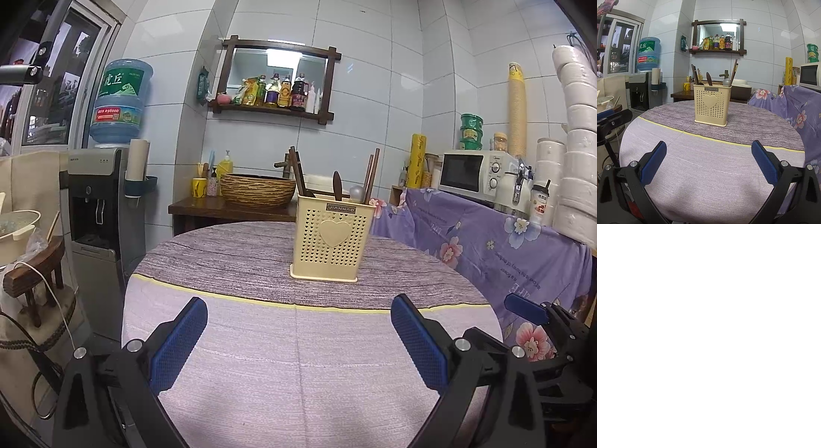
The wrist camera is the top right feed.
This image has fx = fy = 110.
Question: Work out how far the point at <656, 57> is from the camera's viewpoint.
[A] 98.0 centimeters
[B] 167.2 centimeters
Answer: A

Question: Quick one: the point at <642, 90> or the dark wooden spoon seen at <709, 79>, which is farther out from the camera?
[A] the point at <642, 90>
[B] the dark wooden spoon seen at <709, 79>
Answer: A

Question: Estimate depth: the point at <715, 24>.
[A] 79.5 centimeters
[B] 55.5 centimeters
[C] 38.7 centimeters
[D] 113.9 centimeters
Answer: D

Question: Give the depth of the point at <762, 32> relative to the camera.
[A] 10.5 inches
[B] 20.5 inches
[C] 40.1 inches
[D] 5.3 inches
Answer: C

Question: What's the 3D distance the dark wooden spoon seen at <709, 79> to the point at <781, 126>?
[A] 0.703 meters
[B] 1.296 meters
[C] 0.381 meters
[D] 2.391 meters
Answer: C

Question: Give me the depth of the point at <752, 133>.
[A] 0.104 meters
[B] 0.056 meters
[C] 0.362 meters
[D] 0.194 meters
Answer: C

